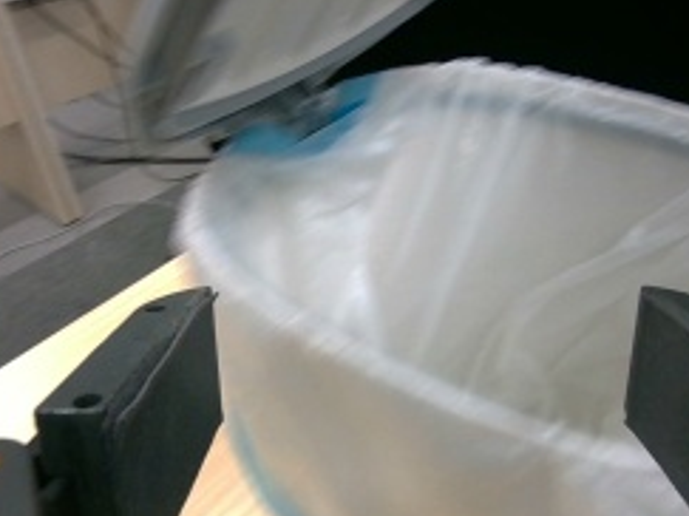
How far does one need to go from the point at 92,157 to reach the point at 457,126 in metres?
1.970

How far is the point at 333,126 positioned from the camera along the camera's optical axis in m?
0.243

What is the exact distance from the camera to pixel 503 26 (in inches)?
21.83

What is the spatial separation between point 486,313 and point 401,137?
10.3cm

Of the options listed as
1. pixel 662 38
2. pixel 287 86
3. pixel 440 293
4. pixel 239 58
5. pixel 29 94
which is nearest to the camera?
pixel 239 58

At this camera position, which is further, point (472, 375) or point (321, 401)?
point (472, 375)

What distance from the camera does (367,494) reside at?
0.604 ft

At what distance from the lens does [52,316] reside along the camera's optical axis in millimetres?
1452

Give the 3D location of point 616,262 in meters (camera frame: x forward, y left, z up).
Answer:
(0.271, -0.123, -0.002)

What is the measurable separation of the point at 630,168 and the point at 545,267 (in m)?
0.061

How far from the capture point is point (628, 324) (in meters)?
0.285

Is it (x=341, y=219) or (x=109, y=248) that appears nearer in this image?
(x=341, y=219)

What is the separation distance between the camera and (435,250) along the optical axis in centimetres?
29.8

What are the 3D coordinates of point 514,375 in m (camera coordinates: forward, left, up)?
(0.321, -0.091, -0.063)

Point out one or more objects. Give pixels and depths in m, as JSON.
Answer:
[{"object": "lid", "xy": [290, 9], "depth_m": 0.199}]

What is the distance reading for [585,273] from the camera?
283 millimetres

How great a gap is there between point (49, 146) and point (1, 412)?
4.596 feet

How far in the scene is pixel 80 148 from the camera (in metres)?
2.069
